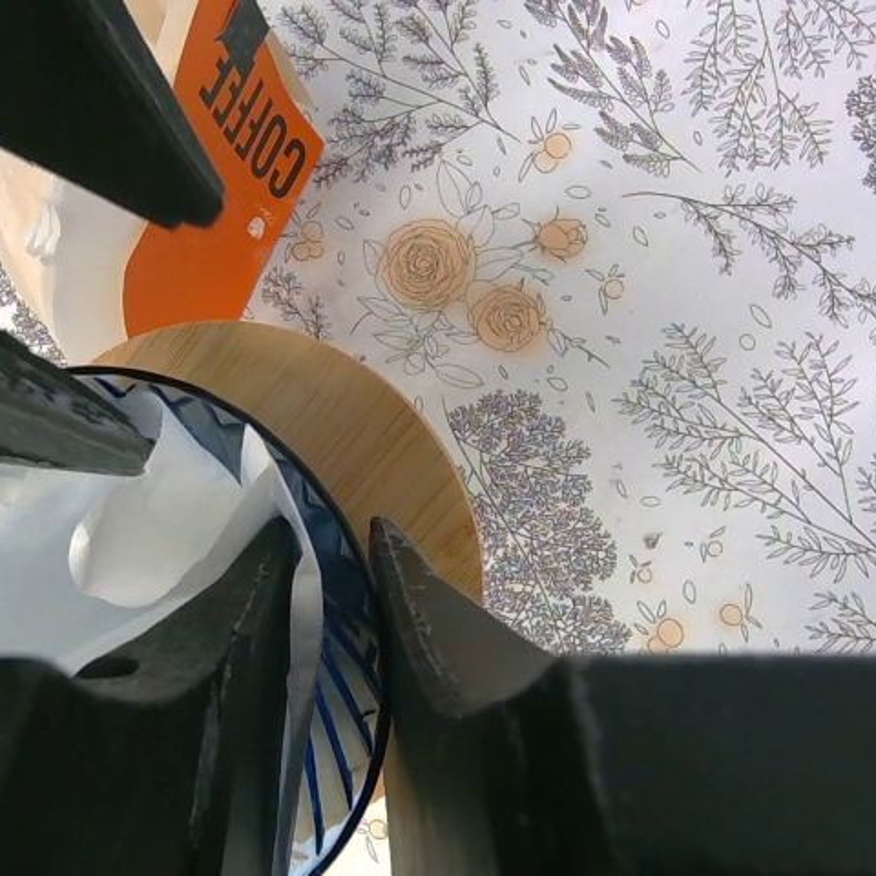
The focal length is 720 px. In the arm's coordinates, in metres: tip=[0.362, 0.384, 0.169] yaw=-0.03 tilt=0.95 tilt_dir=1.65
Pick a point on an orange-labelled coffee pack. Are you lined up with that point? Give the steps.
Orange-labelled coffee pack: pixel (234, 83)
Where the gripper would land if lowered vertically: (395, 517)
Gap right in the image: about -0.040 m
Gap up in the image: about 0.141 m
Image right, in the arm's axes = (cos(yaw), sin(yaw)) = (cos(-0.03), sin(-0.03)) = (1.000, -0.030)
Image up, in the arm's axes = (-sin(yaw), cos(yaw)) = (0.030, 1.000)
Move = gap right * image right + gap up * image up = -0.040 * (1.000, -0.030) + 0.141 * (0.030, 1.000) = (-0.036, 0.142) m
Goal = tip + move = (0.362, 0.384) + (-0.036, 0.142) = (0.326, 0.526) m
Distance to move = sqrt((-0.036)^2 + 0.142^2) = 0.146 m
Lined up (within 0.02 m)? 0.146 >= 0.02, so no
